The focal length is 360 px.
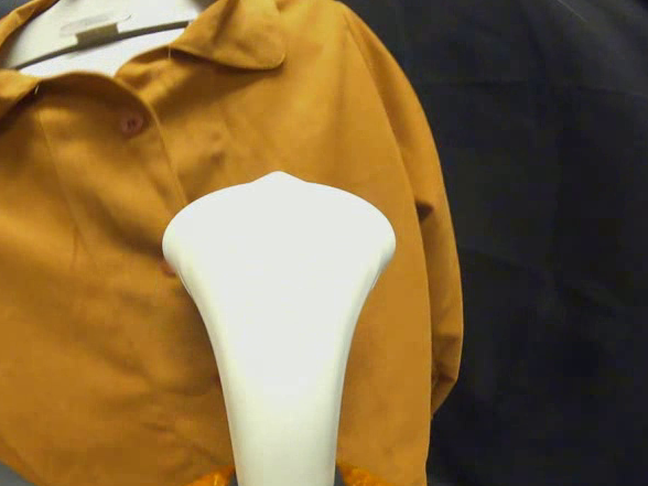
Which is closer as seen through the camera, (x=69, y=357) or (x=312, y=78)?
(x=69, y=357)

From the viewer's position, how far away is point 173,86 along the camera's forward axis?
18.4cm

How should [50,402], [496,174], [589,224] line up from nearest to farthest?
[50,402], [589,224], [496,174]

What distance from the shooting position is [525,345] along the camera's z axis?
1.959 ft

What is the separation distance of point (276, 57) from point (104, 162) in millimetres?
133

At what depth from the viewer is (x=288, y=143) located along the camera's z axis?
0.226 meters

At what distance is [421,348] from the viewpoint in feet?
0.962

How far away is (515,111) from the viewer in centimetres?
52.1

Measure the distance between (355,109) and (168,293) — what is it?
0.633 feet

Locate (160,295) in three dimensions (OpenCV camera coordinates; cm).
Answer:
(-10.0, 3.4, 20.4)

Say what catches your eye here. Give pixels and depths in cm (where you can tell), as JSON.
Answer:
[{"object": "white hanger", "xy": [94, 17]}, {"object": "brown collared shirt", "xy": [50, 265], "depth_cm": 17.2}, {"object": "white garment steamer", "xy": [281, 342]}]

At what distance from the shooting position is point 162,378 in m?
0.207

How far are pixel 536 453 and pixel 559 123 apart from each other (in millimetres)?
766

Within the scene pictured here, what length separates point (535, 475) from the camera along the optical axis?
571mm

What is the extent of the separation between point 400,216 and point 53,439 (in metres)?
0.324

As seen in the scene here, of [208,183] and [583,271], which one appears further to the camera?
[583,271]

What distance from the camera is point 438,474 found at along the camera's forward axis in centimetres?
82.5

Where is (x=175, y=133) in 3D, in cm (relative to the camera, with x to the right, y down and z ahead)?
(-8.4, -7.8, 19.4)
